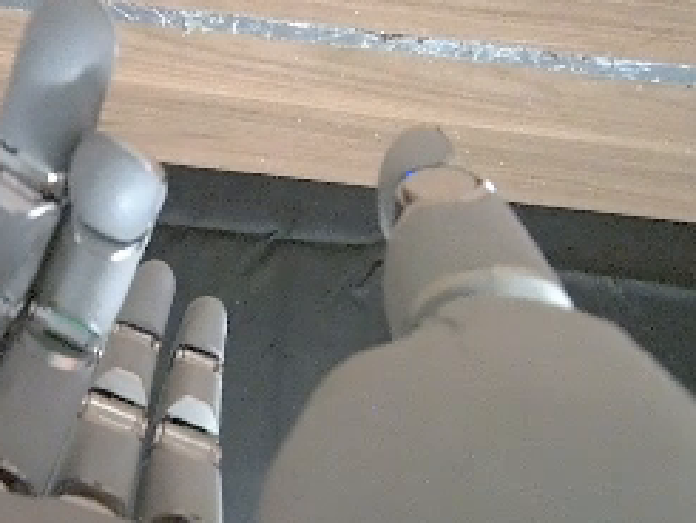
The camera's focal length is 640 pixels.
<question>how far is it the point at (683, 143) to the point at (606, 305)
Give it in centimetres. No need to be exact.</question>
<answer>22 centimeters</answer>
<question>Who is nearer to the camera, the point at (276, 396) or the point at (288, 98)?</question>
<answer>the point at (288, 98)</answer>
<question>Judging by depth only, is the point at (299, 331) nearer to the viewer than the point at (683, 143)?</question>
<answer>no</answer>
